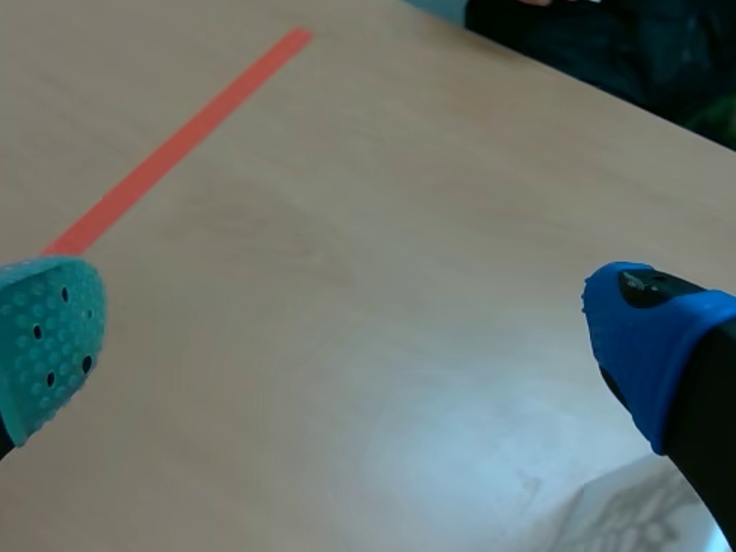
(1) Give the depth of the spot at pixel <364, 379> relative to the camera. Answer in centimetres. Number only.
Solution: 35.4
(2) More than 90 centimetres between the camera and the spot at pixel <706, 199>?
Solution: no
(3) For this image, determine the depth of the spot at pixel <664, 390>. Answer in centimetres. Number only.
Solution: 9.0
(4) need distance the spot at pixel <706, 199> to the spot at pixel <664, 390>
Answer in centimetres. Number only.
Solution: 43.6
